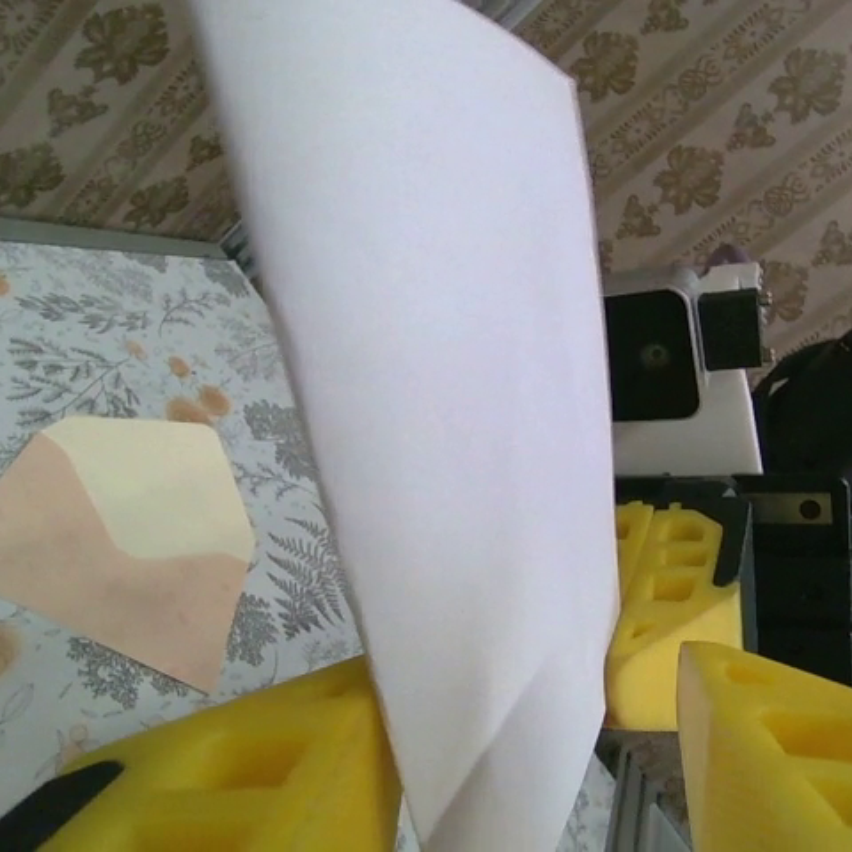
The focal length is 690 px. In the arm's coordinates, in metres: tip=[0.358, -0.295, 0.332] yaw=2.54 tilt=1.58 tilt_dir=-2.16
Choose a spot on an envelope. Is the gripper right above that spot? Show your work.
Envelope: at (114, 528)
Spot straight below the gripper: (506, 701)
Offset right in the picture ≈ -0.046 m
Offset up in the picture ≈ 0.292 m
Picture right, in the arm's axes = (cos(yaw), sin(yaw)) = (cos(2.54), sin(2.54)) = (-0.824, 0.566)
Picture up, in the arm's axes = (-sin(yaw), cos(yaw)) = (-0.566, -0.824)
Move = offset right · picture right + offset up · picture up = -0.046 · (-0.824, 0.566) + 0.292 · (-0.566, -0.824) = (-0.127, -0.267) m
New position = tip + move = (0.358, -0.295) + (-0.127, -0.267) = (0.231, -0.562) m
Length of the move = √((-0.127)² + (-0.267)²) = 0.296 m
Lined up (within 0.02 m)? 0.296 ≥ 0.02, so no
